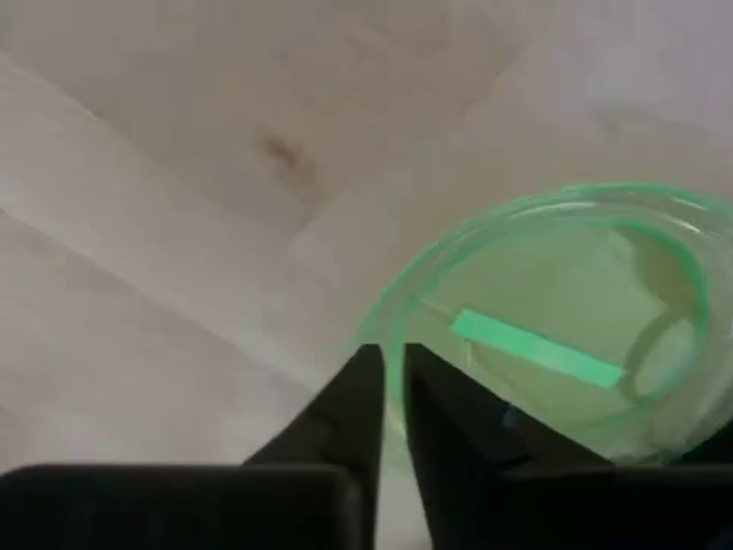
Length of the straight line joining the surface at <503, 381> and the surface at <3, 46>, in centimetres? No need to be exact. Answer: Best guess: 20 cm.
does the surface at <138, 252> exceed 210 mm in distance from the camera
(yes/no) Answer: No
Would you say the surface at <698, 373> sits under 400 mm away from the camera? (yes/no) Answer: Yes
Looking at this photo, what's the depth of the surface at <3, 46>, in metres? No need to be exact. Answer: Its depth is about 0.12 m.
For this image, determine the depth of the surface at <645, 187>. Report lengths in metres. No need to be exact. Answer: It's about 0.16 m away.
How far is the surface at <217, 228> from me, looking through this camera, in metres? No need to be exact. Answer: Around 0.16 m.
